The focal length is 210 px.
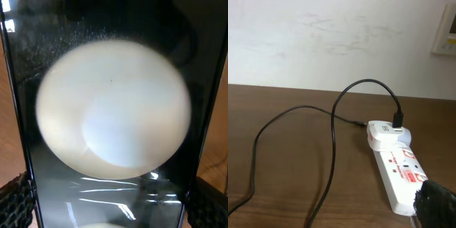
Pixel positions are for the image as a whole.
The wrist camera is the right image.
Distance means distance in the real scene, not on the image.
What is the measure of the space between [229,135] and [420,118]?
45.1 centimetres

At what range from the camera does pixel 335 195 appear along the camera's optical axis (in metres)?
0.30

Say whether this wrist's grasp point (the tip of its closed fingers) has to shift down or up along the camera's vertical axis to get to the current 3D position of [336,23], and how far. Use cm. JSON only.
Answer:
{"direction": "up", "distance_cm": 27.1}

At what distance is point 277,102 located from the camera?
0.52 metres

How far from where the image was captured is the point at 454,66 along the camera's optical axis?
25.03 inches

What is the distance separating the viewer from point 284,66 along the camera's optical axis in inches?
22.68

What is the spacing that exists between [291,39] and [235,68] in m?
0.18

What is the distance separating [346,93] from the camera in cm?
62.8

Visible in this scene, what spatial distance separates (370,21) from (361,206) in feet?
1.48

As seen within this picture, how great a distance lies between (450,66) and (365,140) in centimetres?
39.1

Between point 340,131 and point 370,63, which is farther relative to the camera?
point 370,63

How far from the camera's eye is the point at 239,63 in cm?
55.7

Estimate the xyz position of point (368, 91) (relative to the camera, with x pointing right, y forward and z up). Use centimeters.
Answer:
(8.1, 64.6, 6.9)

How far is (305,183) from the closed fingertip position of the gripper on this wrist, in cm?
23.2

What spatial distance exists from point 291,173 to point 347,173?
9.3cm

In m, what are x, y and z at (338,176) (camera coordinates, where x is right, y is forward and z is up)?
(-0.006, 0.331, -0.101)

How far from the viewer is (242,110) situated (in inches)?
18.34

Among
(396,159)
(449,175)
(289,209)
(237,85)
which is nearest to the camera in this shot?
(289,209)

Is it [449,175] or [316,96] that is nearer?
[449,175]

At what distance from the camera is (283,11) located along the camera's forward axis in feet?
1.67

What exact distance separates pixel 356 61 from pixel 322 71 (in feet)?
0.33

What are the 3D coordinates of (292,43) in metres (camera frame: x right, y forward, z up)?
(-0.136, 0.548, 0.192)

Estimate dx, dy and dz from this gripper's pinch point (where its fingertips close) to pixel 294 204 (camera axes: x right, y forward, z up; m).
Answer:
(-0.056, 0.181, -0.089)

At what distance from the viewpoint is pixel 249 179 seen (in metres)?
0.30

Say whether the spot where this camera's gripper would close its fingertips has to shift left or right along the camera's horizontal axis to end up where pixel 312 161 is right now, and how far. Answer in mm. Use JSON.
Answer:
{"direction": "left", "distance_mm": 42}

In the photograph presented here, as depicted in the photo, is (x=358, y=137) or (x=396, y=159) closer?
(x=396, y=159)

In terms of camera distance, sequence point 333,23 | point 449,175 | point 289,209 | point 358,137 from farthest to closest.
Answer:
point 333,23 > point 358,137 > point 449,175 > point 289,209
